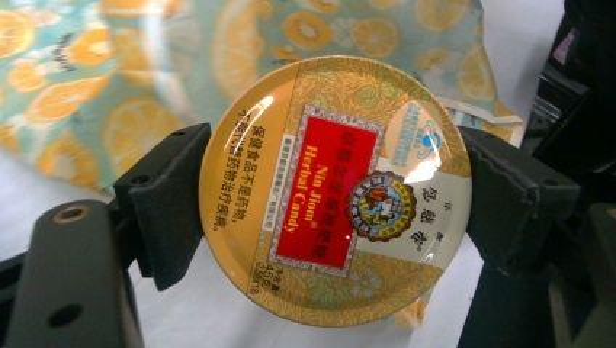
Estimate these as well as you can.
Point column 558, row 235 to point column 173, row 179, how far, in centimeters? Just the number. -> 8.1
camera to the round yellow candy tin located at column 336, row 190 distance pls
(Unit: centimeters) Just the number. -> 7.4
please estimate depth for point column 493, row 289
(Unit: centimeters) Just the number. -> 23.3
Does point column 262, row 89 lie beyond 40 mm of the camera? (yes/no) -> yes
